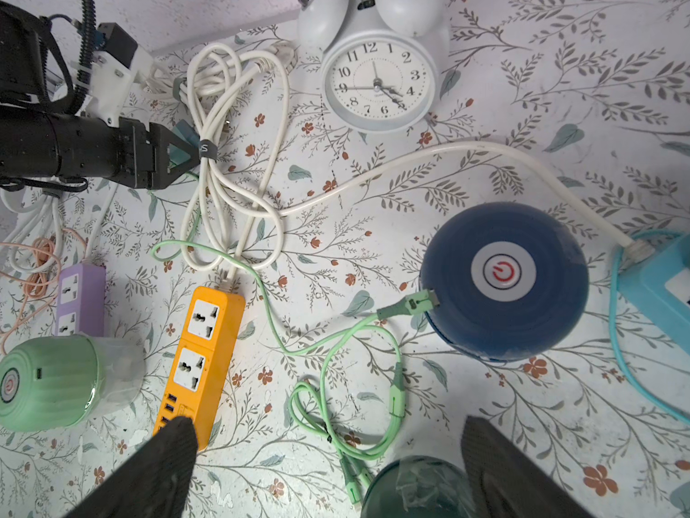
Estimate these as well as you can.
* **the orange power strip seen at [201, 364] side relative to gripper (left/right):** left
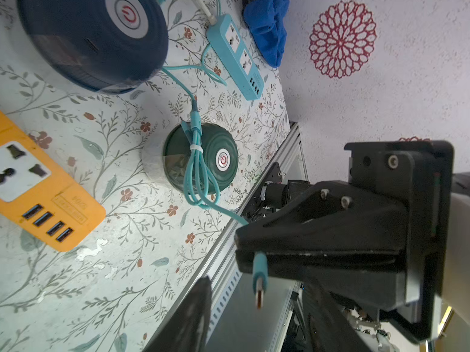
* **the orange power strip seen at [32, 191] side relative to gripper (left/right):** left
